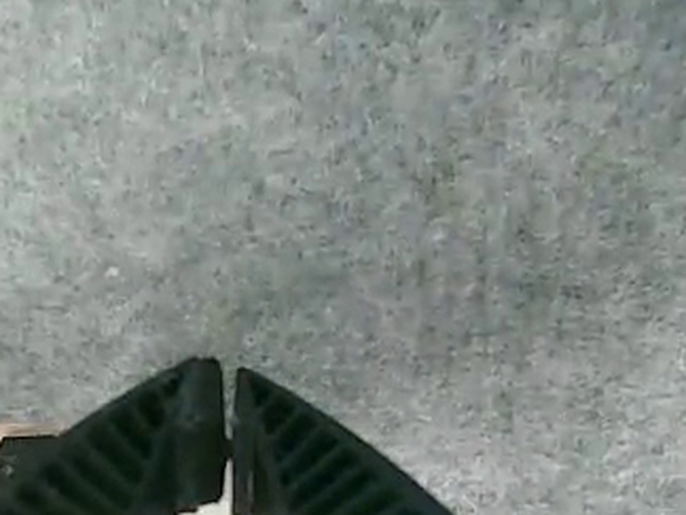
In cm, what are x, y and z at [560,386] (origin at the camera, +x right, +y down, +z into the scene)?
(5.0, 3.0, 22.3)

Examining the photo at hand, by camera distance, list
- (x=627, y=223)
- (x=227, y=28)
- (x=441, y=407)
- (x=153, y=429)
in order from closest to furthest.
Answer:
(x=153, y=429) < (x=227, y=28) < (x=627, y=223) < (x=441, y=407)

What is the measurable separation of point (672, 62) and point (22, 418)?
164 millimetres

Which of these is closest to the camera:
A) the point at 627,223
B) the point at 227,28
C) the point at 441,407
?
the point at 227,28

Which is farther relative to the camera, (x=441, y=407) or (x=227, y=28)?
(x=441, y=407)

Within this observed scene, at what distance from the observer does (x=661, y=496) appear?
23.8cm

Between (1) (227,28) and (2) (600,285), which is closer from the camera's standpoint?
(1) (227,28)

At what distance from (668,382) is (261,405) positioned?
0.130 metres

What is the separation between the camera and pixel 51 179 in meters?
0.195

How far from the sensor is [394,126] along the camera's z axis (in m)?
0.191

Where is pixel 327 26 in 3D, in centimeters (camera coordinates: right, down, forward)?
(-0.3, -4.4, 18.1)

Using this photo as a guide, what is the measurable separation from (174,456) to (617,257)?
0.400ft

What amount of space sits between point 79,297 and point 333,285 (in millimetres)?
56

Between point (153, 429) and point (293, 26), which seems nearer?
point (153, 429)

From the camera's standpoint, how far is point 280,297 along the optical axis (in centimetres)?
20.8

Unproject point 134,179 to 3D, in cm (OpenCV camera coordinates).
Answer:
(-4.3, -1.6, 19.4)

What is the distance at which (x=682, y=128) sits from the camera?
0.193 metres

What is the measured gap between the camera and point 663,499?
0.238 metres

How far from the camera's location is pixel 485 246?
0.206 metres

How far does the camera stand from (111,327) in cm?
21.1

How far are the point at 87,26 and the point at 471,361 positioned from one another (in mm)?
111

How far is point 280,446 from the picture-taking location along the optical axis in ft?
0.382

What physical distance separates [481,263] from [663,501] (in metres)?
0.081
